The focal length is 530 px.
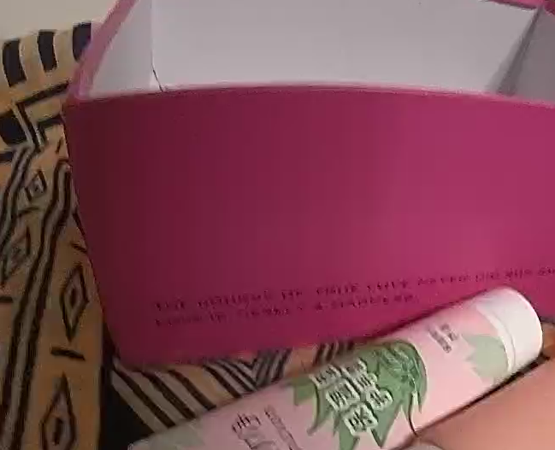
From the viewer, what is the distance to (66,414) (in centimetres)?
17.2

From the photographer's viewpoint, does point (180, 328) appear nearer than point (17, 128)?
Yes

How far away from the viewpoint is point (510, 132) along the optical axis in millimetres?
150

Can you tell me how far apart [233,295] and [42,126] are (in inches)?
11.40

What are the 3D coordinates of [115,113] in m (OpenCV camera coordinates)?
(-0.043, -0.030, 0.131)

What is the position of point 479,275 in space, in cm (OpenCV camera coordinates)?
(7.6, 1.8, 19.0)

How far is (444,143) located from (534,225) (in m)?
0.057

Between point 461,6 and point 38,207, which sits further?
point 461,6

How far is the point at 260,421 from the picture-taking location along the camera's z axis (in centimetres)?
15.1

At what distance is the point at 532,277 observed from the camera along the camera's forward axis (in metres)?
0.194

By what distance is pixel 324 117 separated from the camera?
140mm

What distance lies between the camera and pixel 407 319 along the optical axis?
0.653 feet

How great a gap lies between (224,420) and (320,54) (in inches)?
11.31

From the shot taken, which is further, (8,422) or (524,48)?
(524,48)

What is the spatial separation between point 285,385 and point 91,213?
0.081 metres

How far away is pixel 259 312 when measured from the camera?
7.23 inches

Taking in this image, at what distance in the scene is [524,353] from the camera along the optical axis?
0.551ft

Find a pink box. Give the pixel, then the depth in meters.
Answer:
(405, 211), 0.165 meters
